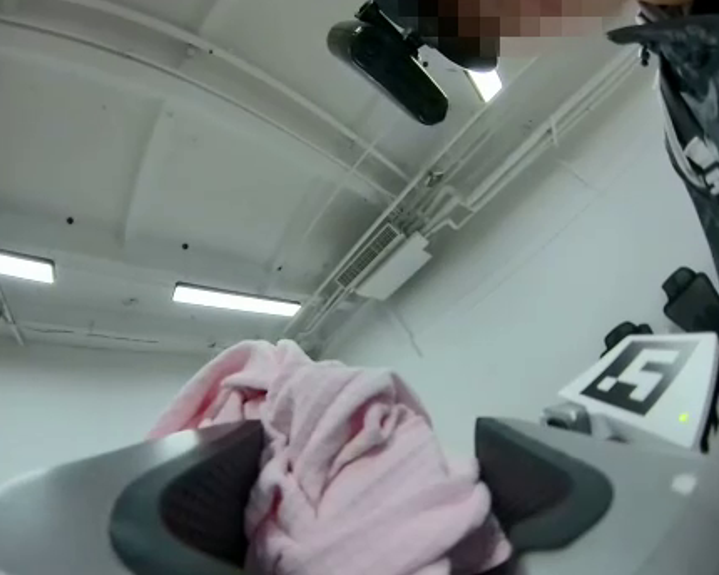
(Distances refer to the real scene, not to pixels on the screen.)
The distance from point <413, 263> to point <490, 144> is 1.7 m.
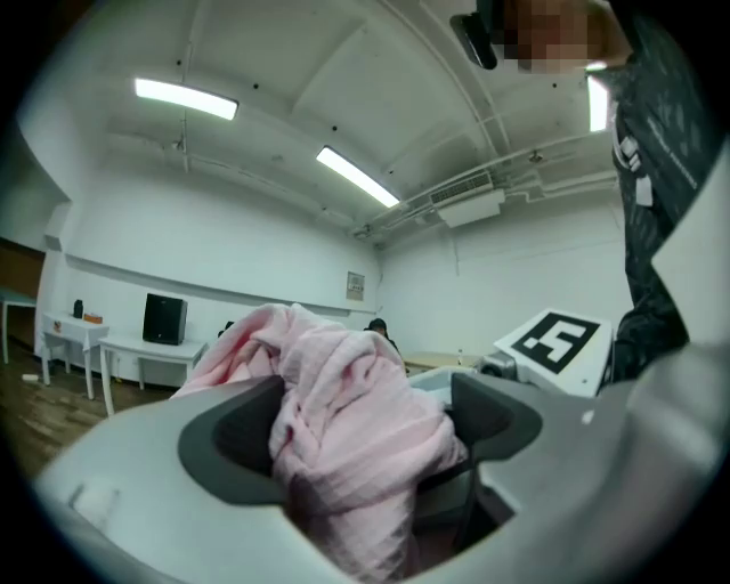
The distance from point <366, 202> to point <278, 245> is 1.7 m.
